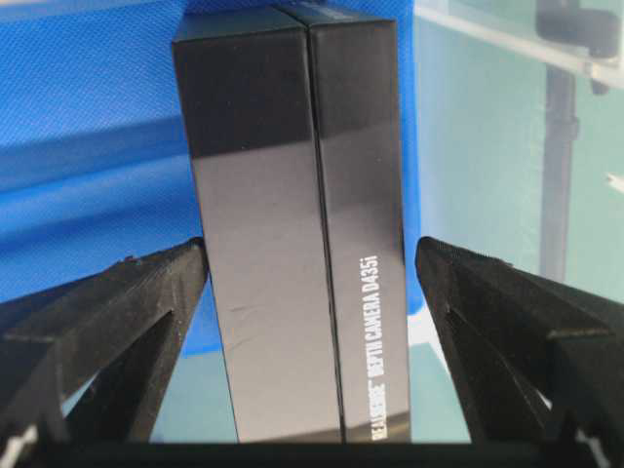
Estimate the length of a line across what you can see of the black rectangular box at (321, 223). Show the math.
True size: about 4.9 cm
Edges: (202, 229), (402, 220)
Apparent size = sqrt((402 - 202)^2 + (229 - 220)^2) = 200 px
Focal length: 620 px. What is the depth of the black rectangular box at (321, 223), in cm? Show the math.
Depth = focal length * true size / apparent size = 620 * 4.9 / 200 = 15.2 cm
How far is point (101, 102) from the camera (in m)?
0.212
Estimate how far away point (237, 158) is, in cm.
14.1
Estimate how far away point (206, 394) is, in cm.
27.0
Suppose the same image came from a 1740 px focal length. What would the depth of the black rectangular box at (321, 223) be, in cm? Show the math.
Depth = focal length * true size / apparent size = 1740 * 4.9 / 200 = 42.6 cm
